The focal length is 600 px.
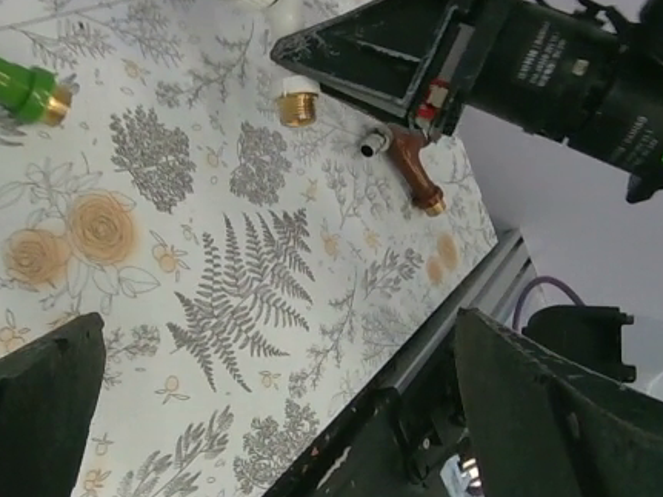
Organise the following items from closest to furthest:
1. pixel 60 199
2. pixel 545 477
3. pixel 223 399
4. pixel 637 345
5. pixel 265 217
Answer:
1. pixel 545 477
2. pixel 60 199
3. pixel 223 399
4. pixel 265 217
5. pixel 637 345

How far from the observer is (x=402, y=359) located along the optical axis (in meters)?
0.51

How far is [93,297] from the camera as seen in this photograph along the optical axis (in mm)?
291

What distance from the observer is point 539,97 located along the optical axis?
29.2 cm

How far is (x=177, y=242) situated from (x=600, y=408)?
0.926 feet

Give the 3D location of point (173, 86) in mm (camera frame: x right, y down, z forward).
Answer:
(-98, -99, 365)

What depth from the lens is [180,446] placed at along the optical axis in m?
0.31

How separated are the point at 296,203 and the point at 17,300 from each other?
21.8 centimetres

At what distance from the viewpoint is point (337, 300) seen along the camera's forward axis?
45.1 centimetres

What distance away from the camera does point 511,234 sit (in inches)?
30.47

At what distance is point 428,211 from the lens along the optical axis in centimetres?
57.7

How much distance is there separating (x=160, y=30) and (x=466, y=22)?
0.19 metres

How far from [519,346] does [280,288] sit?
29.1 centimetres

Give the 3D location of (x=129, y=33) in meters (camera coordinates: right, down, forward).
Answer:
(-0.119, -0.127, 0.347)

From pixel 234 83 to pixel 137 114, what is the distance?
0.09m

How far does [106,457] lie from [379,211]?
31.7 centimetres

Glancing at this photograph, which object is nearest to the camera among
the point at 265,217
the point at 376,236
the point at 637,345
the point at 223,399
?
the point at 223,399

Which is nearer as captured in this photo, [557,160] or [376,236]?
[376,236]

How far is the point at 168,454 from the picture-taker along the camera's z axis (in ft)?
1.00

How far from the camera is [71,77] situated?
308 mm

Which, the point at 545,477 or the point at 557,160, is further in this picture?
the point at 557,160

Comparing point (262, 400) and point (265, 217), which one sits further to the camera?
point (265, 217)

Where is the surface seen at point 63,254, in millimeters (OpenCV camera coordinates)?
(-130, 3, 283)
